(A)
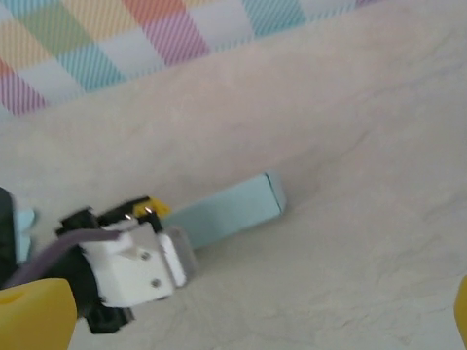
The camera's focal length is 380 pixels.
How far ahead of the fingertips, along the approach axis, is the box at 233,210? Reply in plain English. The box at 233,210 is 25.2 centimeters ahead.
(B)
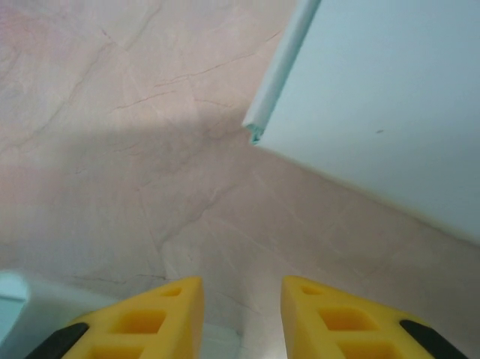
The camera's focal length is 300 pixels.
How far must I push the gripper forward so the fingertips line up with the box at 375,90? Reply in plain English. Still 0.7 centimeters.
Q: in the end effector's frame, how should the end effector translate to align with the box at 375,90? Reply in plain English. That's 3.3 centimeters to the right and 6.1 centimeters up.
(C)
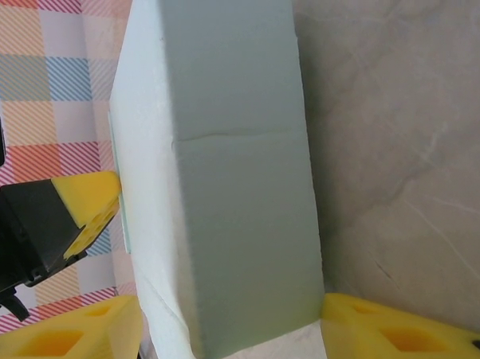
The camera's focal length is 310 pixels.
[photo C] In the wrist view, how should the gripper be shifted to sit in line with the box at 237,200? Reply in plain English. 0.2 centimeters to the right and 3.4 centimeters up to line up with the box at 237,200.
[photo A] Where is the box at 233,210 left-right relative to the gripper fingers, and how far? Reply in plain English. 2.7 centimeters to the left, more or less.
